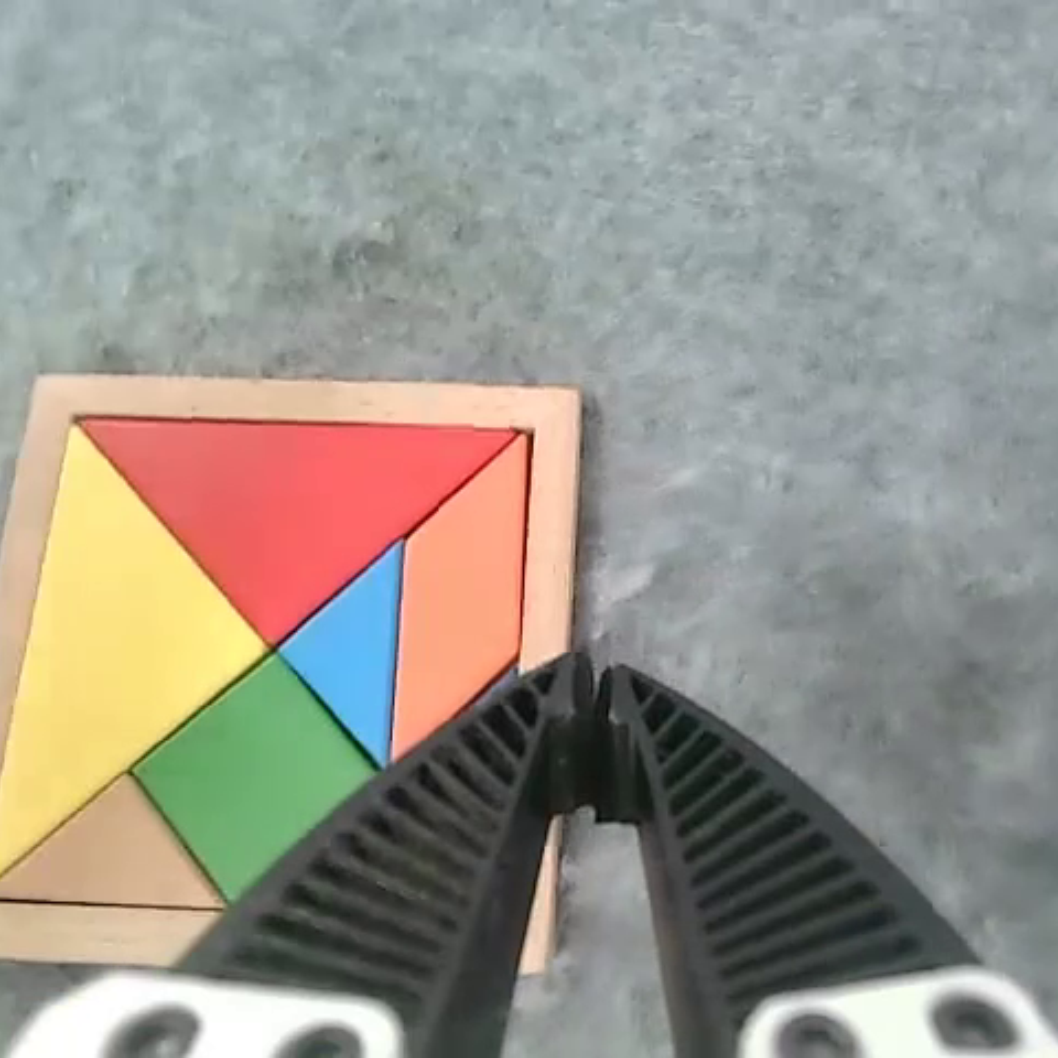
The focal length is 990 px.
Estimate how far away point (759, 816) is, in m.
0.10
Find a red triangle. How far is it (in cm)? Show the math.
Pixel: (285, 508)
Opposite edges: (293, 629), (298, 424)
Span in the image = √((298 - 293)² + (629 - 424)²) = 205 px
Actual span ≈ 4.5 cm
Distance = focal length · actual span / span in the image = 990 · 4.5 / 205 = 21.7 cm
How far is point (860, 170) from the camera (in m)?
0.25
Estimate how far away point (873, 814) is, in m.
0.21
